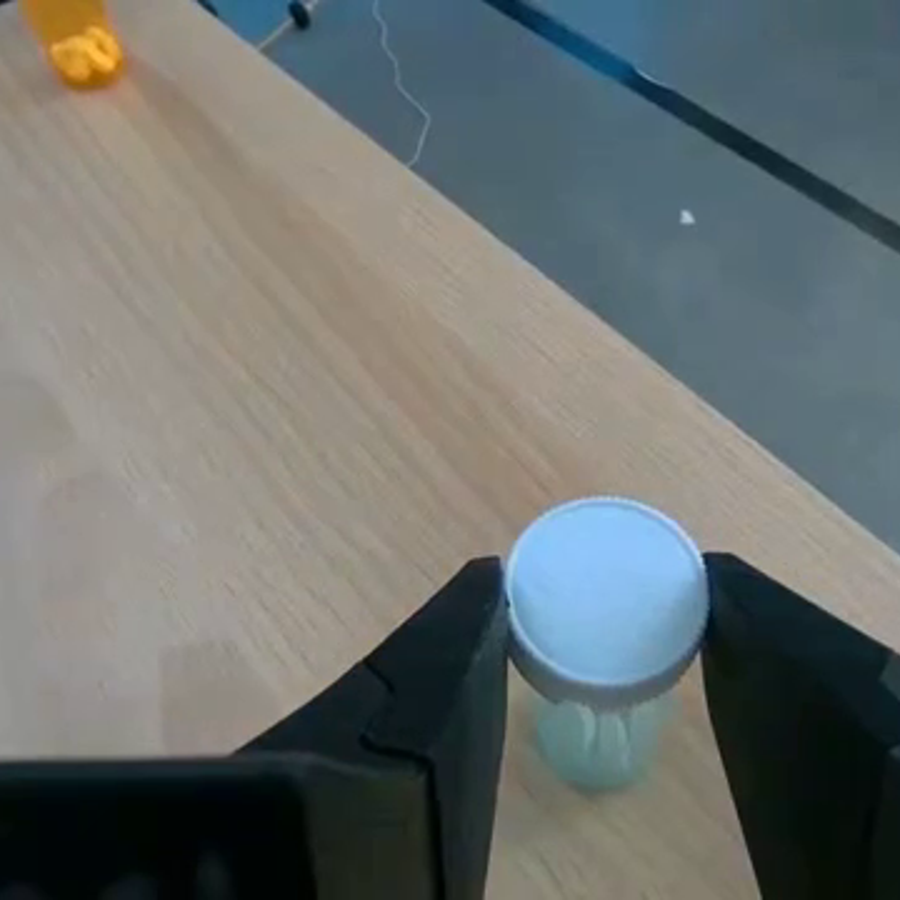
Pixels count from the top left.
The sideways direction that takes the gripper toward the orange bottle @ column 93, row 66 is left.
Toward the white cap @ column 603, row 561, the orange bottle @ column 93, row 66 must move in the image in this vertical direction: down.
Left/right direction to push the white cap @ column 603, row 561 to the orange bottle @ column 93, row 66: left.
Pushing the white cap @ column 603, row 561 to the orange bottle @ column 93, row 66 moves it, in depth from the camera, farther
